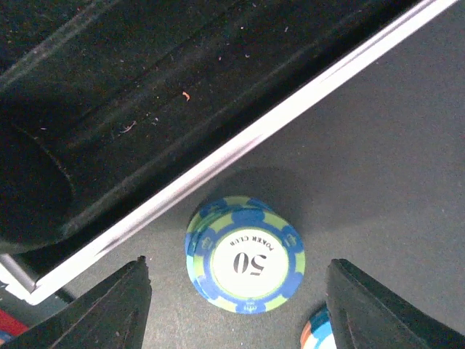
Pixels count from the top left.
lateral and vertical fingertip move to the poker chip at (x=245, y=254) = Right 0.1 inches and up 0.2 inches
